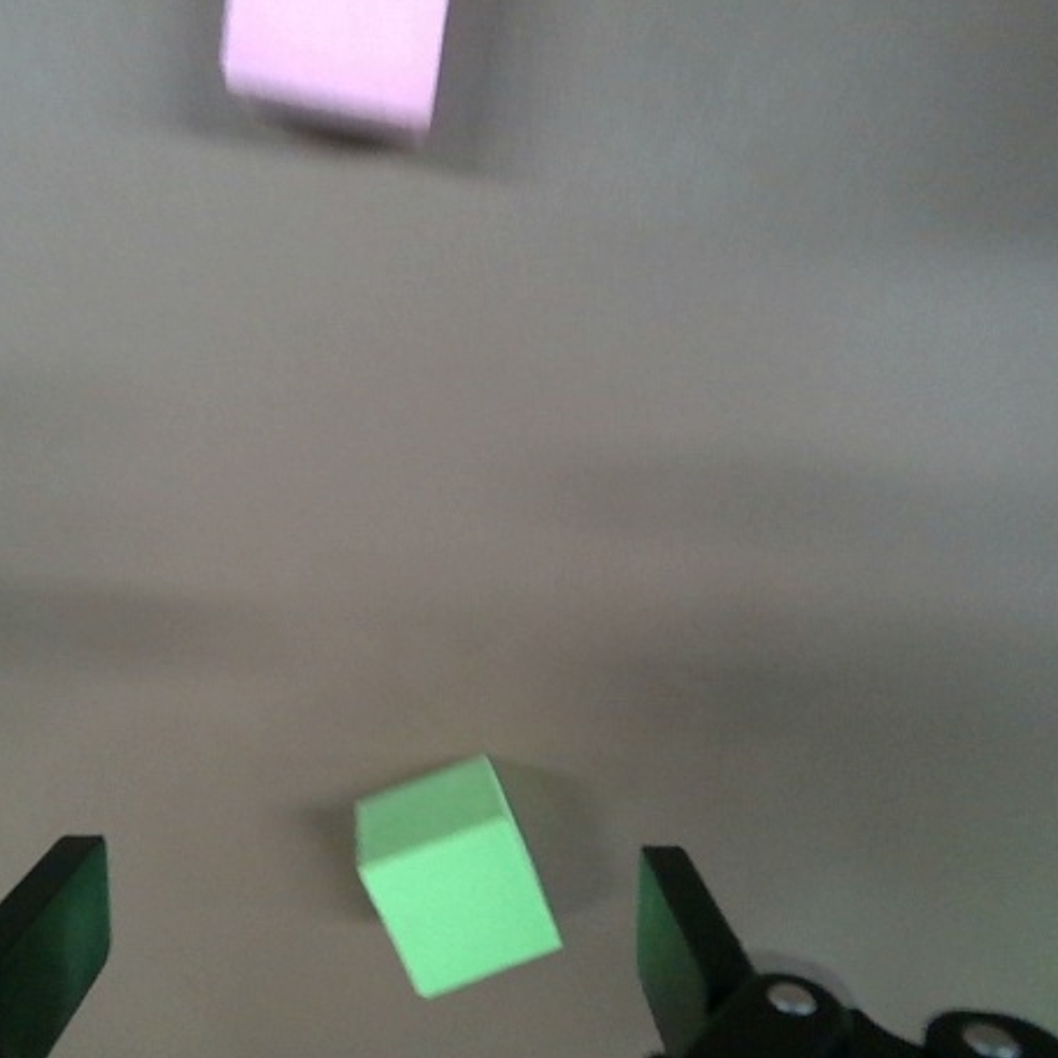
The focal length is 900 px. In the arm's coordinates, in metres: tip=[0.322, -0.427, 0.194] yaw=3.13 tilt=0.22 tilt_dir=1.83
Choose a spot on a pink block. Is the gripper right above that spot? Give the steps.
Pink block: at (338, 49)
Where the gripper would land: (372, 554)
Gap right in the image ≈ -0.003 m
Gap up in the image ≈ 0.165 m
Image right, in the arm's axes = (cos(yaw), sin(yaw)) = (cos(3.13), sin(3.13)) = (-1.000, 0.012)
Image up, in the arm's axes = (-sin(yaw), cos(yaw)) = (-0.012, -1.000)
Move = gap right × image right + gap up × image up = -0.003 × (-1.000, 0.012) + 0.165 × (-0.012, -1.000) = (0.001, -0.165) m
Goal = tip + move = (0.322, -0.427) + (0.001, -0.165) = (0.323, -0.592) m
Distance to move = √(0.001² + (-0.165)²) = 0.165 m
Lined up (within 0.02 m)? 0.165 ≥ 0.02, so no
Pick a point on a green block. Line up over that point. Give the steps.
Green block: at (447, 868)
Where the gripper would land: (372, 554)
Gap right in the image ≈ 0.023 m
Gap up in the image ≈ -0.107 m
Image right, in the arm's axes = (cos(yaw), sin(yaw)) = (cos(3.13), sin(3.13)) = (-1.000, 0.012)
Image up, in the arm's axes = (-sin(yaw), cos(yaw)) = (-0.012, -1.000)
Move = gap right × image right + gap up × image up = 0.023 × (-1.000, 0.012) + (-0.107) × (-0.012, -1.000) = (-0.022, 0.107) m
Goal = tip + move = (0.322, -0.427) + (-0.022, 0.107) = (0.300, -0.320) m
Distance to move = √((-0.022)² + 0.107²) = 0.109 m
Lined up before moving (within 0.02 m)? 0.109 ≥ 0.02, so no
